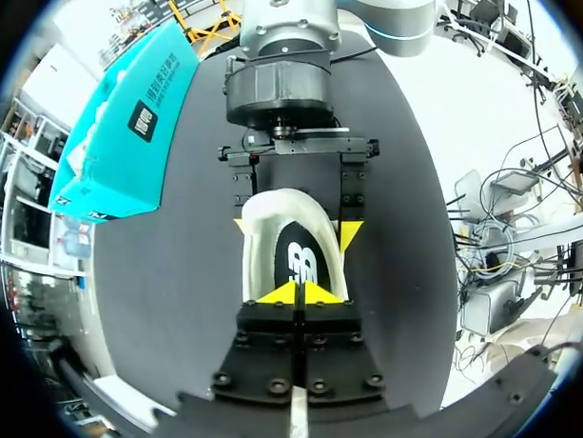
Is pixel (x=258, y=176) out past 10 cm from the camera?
yes
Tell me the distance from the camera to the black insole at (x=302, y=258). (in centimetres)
around 17.7 cm
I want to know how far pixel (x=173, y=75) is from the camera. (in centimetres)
around 27.2 cm
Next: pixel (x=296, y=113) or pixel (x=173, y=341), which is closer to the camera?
pixel (x=296, y=113)
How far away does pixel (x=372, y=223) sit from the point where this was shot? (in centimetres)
around 21.3 cm
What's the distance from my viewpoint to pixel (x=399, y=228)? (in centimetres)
around 20.6 cm
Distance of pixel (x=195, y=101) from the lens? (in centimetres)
around 31.2 cm
